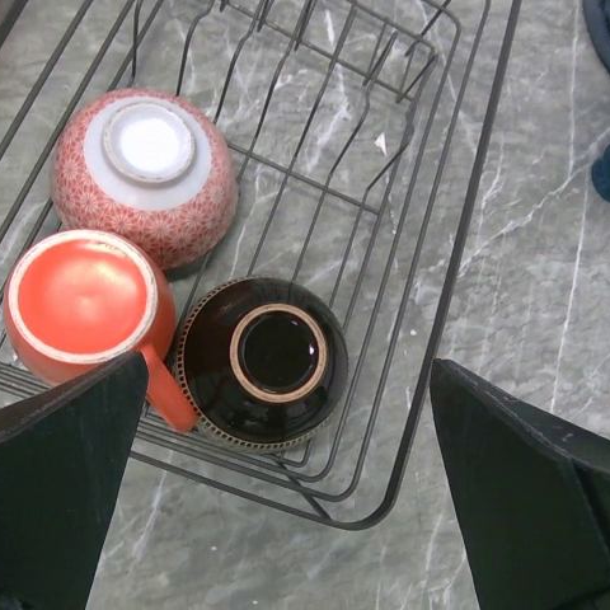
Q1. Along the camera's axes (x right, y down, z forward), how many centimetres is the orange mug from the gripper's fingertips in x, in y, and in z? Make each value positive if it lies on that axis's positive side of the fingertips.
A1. -8.5, -2.2, 5.5

